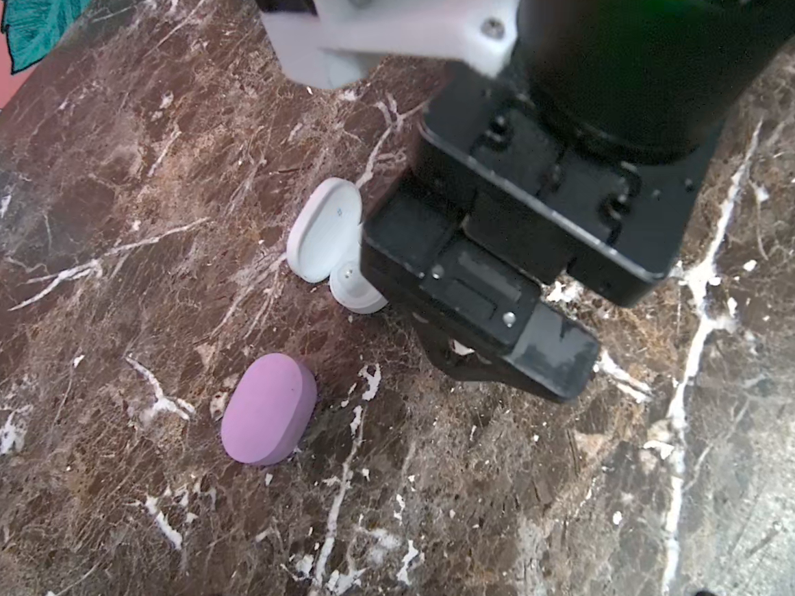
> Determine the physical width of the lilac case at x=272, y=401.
It's about 4.5cm across.
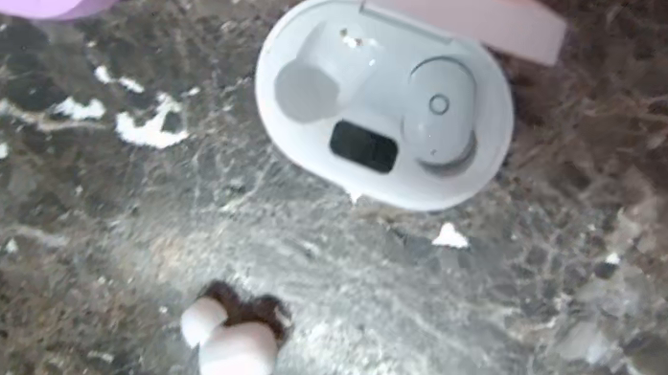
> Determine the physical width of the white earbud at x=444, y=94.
It's about 1.5cm across.
